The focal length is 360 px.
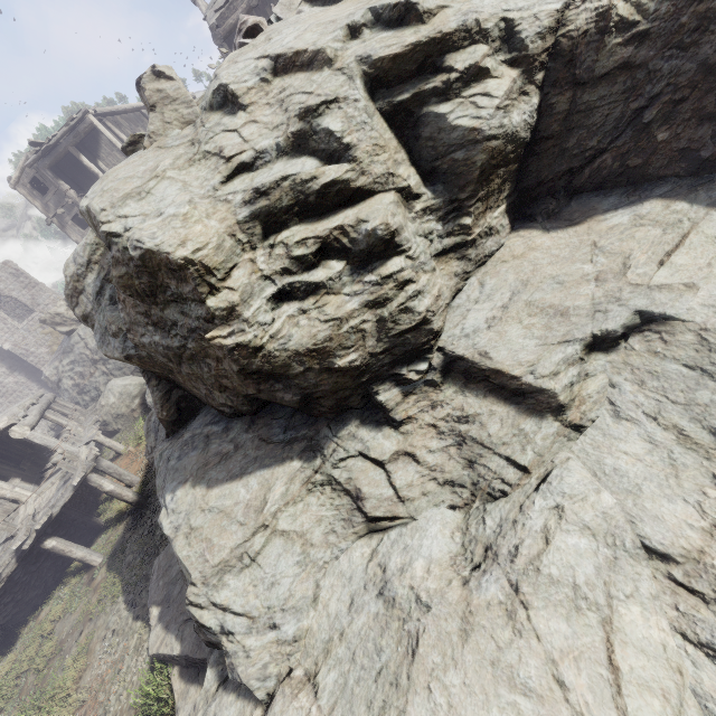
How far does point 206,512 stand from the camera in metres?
5.06

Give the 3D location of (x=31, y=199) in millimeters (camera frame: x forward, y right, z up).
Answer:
(23438, -21350, 10364)

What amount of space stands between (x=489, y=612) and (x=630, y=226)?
15.6ft

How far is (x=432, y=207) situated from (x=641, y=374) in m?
2.93

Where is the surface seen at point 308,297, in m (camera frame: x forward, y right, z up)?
(4.14, -0.58, 0.71)

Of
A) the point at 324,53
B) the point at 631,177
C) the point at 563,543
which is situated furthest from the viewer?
the point at 631,177

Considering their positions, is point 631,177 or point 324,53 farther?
point 631,177

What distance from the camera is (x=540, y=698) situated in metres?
2.78

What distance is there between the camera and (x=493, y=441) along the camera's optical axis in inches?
163

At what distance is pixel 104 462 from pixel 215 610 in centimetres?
1286

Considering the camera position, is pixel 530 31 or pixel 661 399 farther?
pixel 530 31

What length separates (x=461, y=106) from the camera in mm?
3912

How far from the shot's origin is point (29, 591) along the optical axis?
13.1 meters

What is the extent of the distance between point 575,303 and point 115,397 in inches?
956

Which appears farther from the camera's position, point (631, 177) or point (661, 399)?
point (631, 177)

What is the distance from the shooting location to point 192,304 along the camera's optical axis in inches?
155

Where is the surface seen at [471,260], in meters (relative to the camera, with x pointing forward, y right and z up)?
(4.66, 1.48, 1.28)

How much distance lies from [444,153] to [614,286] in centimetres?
250

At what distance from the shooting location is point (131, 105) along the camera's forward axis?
24.1m

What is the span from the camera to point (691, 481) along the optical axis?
3.12m

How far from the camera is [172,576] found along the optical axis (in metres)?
8.16

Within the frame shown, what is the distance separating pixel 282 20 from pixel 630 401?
6519mm

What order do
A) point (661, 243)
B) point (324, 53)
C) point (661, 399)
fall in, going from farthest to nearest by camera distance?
point (661, 243) → point (324, 53) → point (661, 399)
